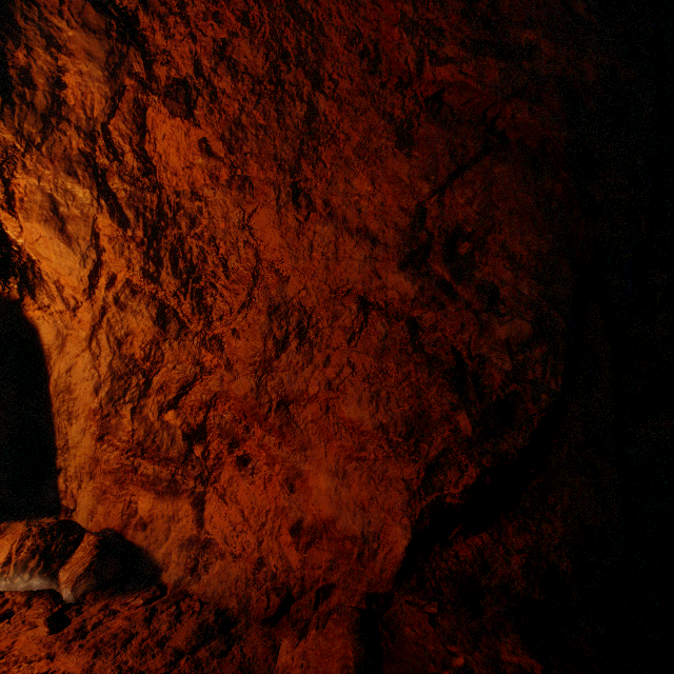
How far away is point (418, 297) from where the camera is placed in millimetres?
1357

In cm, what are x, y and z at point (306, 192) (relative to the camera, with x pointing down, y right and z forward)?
(-66, -14, 154)

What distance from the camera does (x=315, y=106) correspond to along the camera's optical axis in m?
1.50

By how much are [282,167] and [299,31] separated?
1.95 feet

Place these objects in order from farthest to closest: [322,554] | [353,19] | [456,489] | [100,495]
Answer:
1. [100,495]
2. [353,19]
3. [322,554]
4. [456,489]

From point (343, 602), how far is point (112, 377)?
4.82 feet

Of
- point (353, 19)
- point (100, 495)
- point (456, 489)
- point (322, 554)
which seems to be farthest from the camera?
point (100, 495)

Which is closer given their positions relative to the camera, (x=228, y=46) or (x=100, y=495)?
(x=228, y=46)

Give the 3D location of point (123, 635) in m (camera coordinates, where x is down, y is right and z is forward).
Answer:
(1.08, -0.77, 1.22)

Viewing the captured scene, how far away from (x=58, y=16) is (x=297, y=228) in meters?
1.57

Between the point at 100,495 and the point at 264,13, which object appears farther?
the point at 100,495

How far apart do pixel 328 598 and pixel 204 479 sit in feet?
2.41

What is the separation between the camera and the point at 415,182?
55.3 inches

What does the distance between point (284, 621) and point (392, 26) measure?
8.07ft

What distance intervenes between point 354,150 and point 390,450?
1.26 metres

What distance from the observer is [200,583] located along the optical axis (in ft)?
4.72

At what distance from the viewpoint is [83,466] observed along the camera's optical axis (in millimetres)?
1793

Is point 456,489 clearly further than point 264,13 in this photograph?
No

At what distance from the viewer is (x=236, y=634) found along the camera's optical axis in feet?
4.05

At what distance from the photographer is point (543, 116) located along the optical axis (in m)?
1.32

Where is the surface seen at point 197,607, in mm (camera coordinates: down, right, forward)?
(1095, -566, 1366)

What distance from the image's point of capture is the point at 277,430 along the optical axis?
4.83ft

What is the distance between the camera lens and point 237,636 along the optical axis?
1.23m
